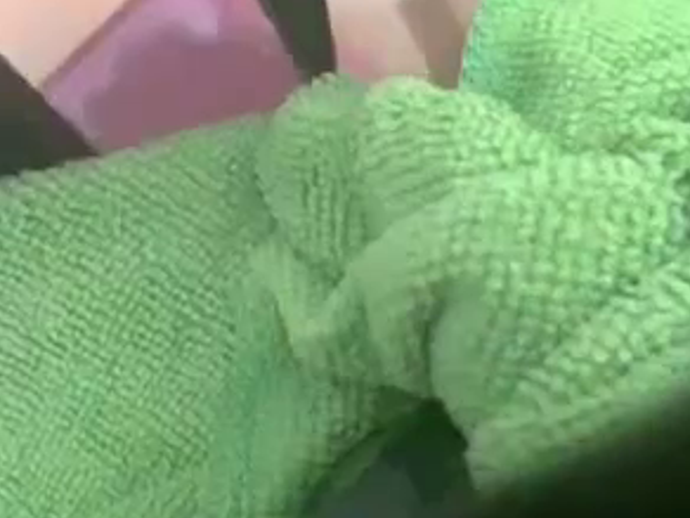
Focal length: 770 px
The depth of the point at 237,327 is 12.7 centimetres.
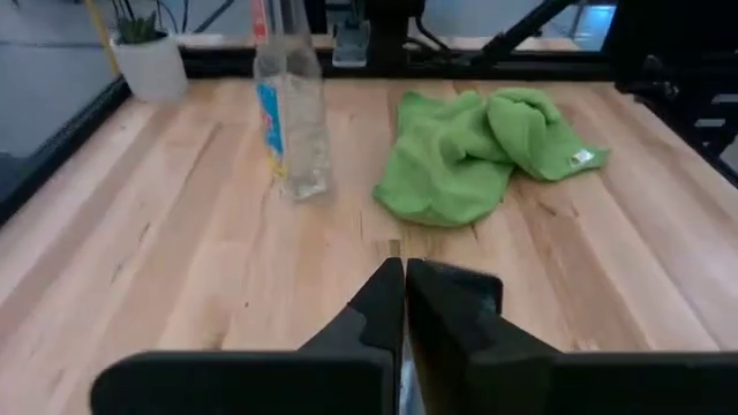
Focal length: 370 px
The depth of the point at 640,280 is 31.0 centimetres.
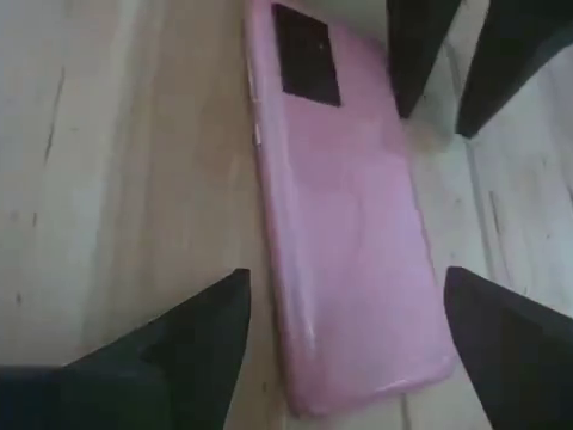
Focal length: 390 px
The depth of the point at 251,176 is 13.0 centimetres.
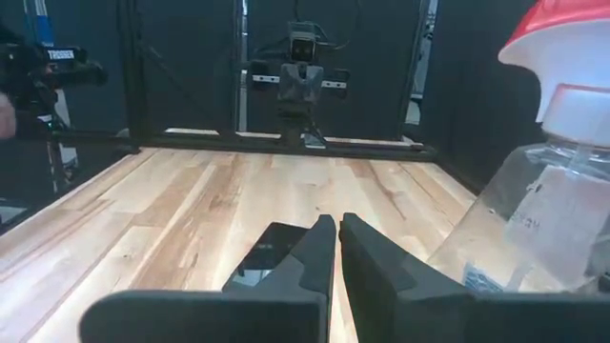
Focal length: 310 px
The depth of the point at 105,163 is 60.8 centimetres.
